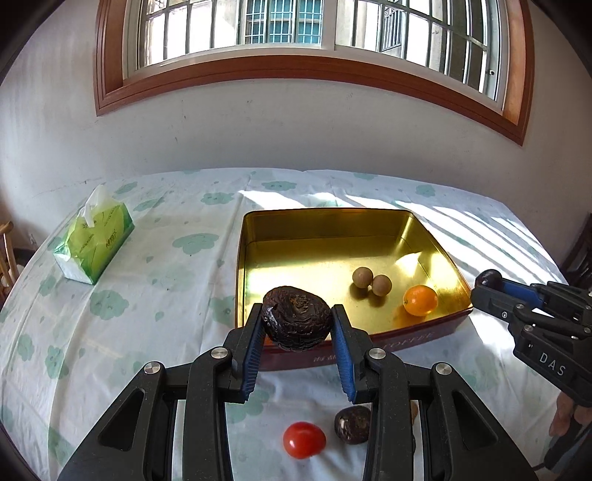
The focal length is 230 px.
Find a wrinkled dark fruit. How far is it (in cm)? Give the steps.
Pixel: (296, 318)
Opposite edges: (262, 318), (332, 318)
Apparent size = 332 − 262 = 70 px
Real size ≈ 3.3 cm
Depth = focal length × real size / apparent size = 230 × 3.3 / 70 = 10.8 cm
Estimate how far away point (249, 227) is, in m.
0.280
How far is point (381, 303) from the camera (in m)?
0.239
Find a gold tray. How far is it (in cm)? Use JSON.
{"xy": [309, 249], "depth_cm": 30.0}
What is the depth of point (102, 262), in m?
0.237
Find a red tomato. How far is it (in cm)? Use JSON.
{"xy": [305, 440], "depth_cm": 11.6}
